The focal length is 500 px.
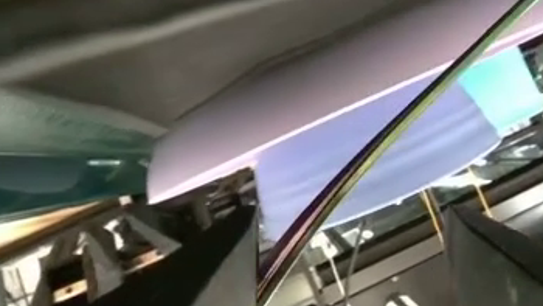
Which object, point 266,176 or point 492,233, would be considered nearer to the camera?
point 492,233

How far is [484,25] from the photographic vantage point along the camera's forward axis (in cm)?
16.1

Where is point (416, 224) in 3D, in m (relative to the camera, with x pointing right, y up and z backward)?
(1.089, -0.533, -3.695)

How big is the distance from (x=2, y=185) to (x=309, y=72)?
116 mm

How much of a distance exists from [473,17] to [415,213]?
3728 millimetres

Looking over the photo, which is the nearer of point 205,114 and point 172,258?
point 172,258

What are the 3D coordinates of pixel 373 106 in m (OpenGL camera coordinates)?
(0.046, 0.021, -0.224)

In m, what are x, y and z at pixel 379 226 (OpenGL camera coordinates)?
(0.815, -0.546, -3.736)

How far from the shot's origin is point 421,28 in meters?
0.17

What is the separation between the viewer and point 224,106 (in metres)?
0.19

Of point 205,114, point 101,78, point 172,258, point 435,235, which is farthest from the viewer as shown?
point 435,235

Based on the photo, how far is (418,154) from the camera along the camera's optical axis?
237 mm

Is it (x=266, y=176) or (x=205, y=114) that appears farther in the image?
(x=266, y=176)

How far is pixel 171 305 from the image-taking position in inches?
2.57

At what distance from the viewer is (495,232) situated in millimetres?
87

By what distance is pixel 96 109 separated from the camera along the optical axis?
135 mm

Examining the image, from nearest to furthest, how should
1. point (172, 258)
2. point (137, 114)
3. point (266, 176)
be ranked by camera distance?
1. point (172, 258)
2. point (137, 114)
3. point (266, 176)

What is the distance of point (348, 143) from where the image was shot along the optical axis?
9.33 inches

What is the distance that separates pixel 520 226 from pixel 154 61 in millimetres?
3846

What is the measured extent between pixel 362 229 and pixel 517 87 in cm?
345.0

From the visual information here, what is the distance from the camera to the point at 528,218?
347.4cm

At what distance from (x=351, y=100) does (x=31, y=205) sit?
0.14m

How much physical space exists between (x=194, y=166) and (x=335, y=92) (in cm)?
6.5
